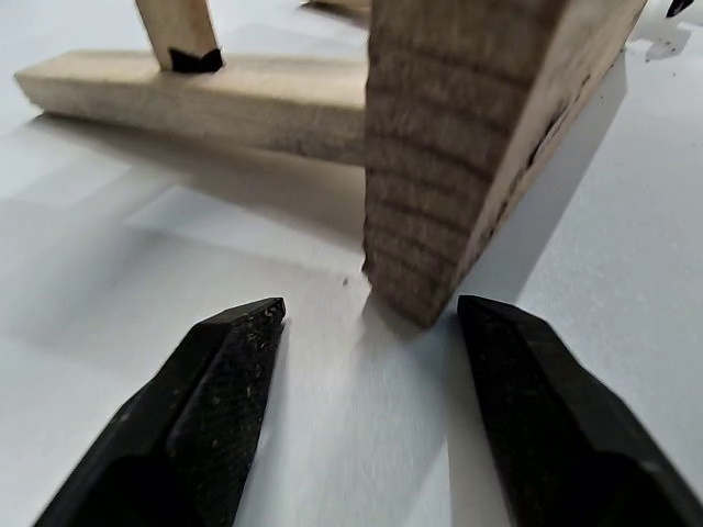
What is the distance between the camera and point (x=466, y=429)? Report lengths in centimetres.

8.4 centimetres

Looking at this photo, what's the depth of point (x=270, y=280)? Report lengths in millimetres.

117 millimetres

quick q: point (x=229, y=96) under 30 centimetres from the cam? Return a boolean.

true

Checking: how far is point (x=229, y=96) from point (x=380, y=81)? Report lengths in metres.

0.087 metres

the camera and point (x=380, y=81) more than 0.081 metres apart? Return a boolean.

false

